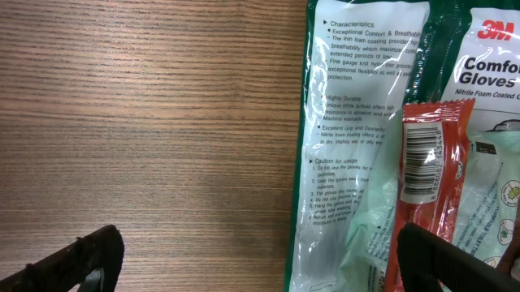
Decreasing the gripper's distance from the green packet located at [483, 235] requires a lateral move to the right.
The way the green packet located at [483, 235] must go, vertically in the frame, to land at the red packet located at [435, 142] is up.
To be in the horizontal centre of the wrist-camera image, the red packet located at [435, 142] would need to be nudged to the left.
